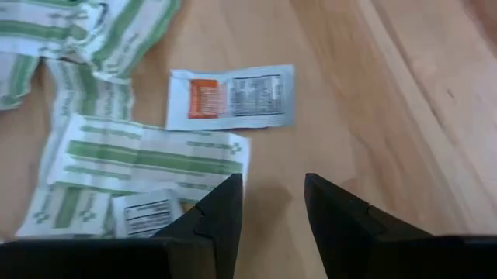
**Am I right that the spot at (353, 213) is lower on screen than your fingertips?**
Yes.

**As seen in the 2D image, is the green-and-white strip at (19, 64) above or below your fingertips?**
In the 2D image, the green-and-white strip at (19, 64) is above the fingertips.

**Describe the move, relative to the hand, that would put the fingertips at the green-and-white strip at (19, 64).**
Head 0.133 meters left, 0.047 meters up and 0.040 meters forward.

